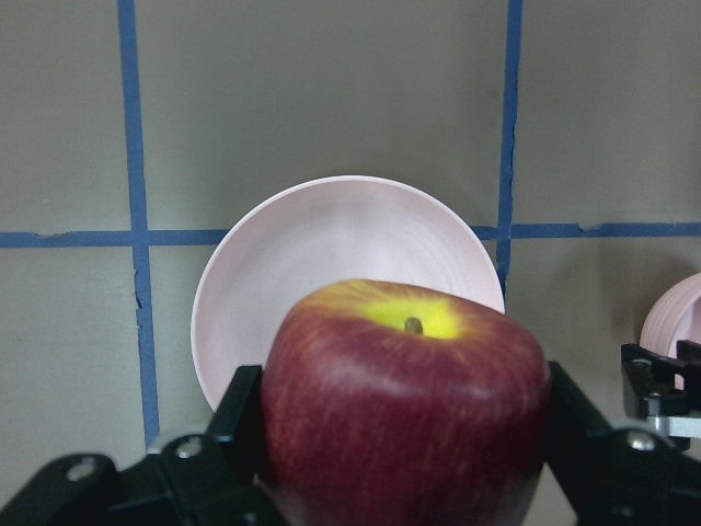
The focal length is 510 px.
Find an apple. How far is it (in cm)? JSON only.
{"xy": [405, 393], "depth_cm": 10.4}
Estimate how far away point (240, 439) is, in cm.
11.7
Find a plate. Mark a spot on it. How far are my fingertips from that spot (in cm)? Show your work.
Where the fingertips would meet: pixel (396, 385), depth ≈ 15.9 cm
Plate: pixel (326, 230), depth ≈ 32.9 cm
Ahead = object depth - fingertip depth = 32.9 - 15.9 = 17.0 cm
Right of the fingertips ≈ -3.2 cm
Down from the fingertips ≈ -5.8 cm
Straight-line distance = sqrt(ahead^2 + right^2 + down^2) = sqrt(17.0^2 + (-3.2)^2 + (-5.8)^2) = 18.2 cm
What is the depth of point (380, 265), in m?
0.338
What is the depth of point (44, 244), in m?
0.316
